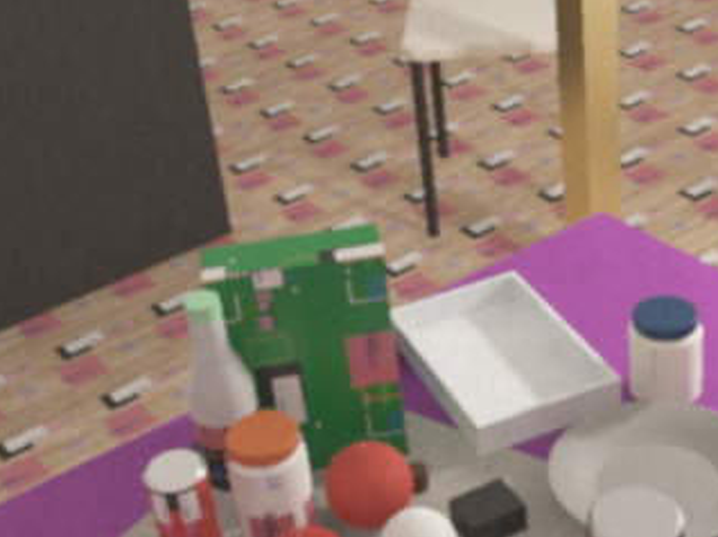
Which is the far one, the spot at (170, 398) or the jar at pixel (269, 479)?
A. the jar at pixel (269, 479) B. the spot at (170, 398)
B
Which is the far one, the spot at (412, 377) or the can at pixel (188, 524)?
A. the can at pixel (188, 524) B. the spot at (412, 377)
B
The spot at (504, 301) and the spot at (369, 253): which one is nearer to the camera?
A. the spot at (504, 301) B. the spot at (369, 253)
B
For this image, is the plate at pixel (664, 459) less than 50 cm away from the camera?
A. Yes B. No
B
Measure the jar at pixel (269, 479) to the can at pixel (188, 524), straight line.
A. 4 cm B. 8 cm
B
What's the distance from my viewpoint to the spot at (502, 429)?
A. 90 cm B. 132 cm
B
